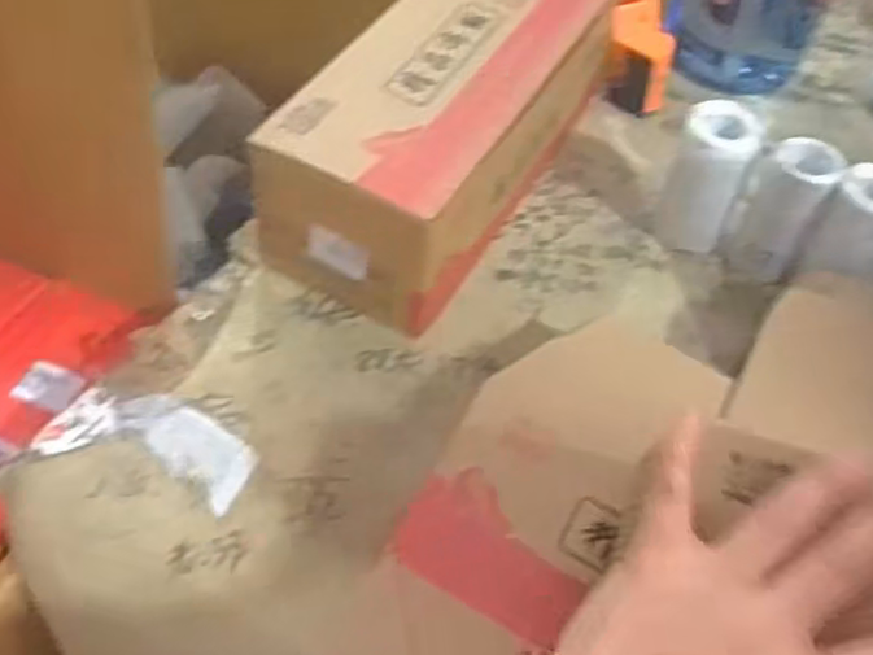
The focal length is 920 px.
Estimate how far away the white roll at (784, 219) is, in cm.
60.9
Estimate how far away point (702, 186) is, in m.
0.63
